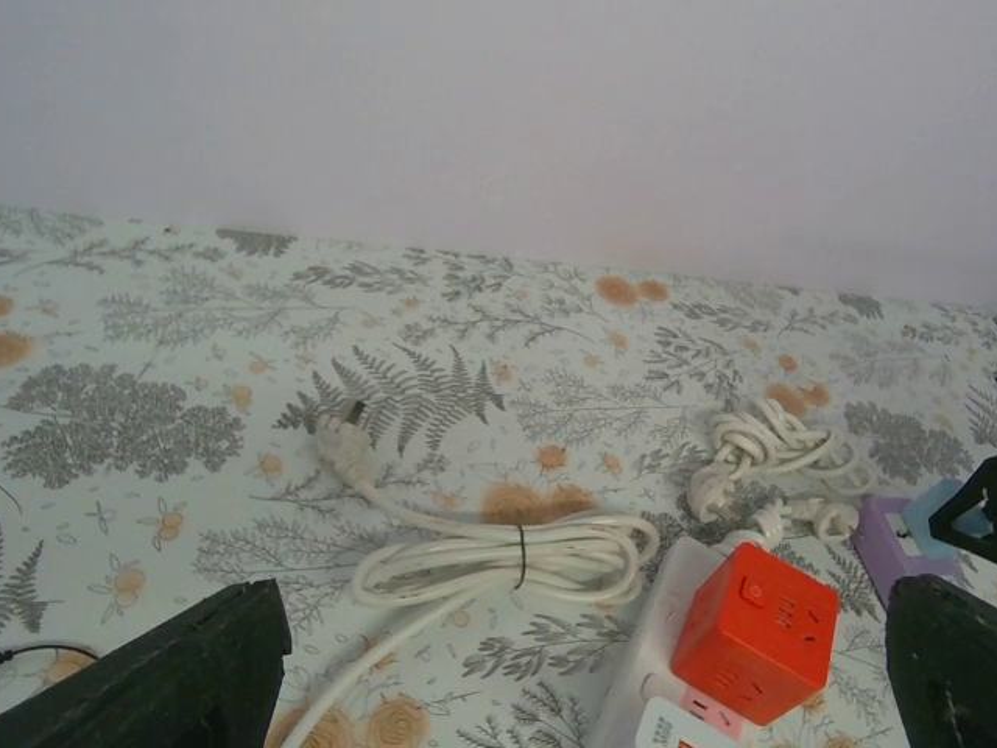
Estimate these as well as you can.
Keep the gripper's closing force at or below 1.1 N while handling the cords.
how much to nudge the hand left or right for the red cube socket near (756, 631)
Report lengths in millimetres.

87 right

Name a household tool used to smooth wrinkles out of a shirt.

A clothes iron

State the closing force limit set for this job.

1.1 N

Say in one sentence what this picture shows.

A robot gripper's dark fingers reach over a table with a patterned cover, where white power cords, a power strip and a red cube-shaped socket adapter are lying.

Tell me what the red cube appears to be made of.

It appears to be made of hard plastic.

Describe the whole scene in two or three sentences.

A surface covered in a pale cloth with grey leaves and orange flowers stands against a plain, light wall. Bundled white cables lie on it, along with a white power strip, a red cube with outlet slots and a purple item at the right. Dark gripper fingers show at the lower edges of the view.

